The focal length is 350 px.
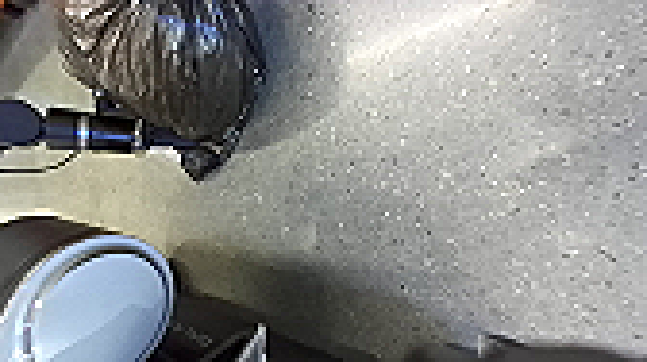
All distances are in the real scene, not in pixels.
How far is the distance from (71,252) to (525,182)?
42.1cm

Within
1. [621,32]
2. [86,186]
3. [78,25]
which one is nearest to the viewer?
[621,32]

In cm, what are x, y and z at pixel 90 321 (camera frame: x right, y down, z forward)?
(-21.1, 12.8, 31.5)

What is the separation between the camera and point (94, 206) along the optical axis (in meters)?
0.912

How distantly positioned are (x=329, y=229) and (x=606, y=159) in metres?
0.305

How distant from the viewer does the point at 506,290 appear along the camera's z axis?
0.353 meters

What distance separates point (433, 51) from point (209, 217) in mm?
455

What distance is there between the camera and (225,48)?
0.427m

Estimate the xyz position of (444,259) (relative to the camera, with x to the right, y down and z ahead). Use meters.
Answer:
(0.135, 0.088, 0.386)

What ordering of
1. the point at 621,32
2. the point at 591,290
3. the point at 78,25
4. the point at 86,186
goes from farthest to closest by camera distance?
the point at 86,186 → the point at 78,25 → the point at 591,290 → the point at 621,32

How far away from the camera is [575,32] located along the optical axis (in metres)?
0.300

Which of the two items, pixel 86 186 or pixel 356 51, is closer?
pixel 356 51

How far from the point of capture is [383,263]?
0.431 m

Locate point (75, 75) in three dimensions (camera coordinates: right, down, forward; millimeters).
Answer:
(-336, -144, 471)

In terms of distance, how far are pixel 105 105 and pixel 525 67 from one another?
55.0 centimetres

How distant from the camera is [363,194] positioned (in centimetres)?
43.7

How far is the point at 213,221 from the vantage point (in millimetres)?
618

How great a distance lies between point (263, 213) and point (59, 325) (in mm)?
290

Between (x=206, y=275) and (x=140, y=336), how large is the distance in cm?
29.9

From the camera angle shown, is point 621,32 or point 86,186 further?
point 86,186

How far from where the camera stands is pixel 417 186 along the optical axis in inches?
15.56

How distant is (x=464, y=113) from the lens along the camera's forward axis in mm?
360

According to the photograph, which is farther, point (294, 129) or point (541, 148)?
point (294, 129)
